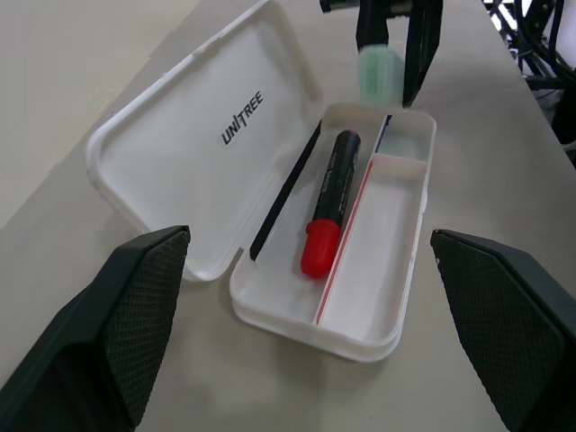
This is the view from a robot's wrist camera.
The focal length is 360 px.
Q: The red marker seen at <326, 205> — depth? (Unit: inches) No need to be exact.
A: 8 in
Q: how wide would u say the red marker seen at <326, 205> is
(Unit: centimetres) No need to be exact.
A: 2 cm
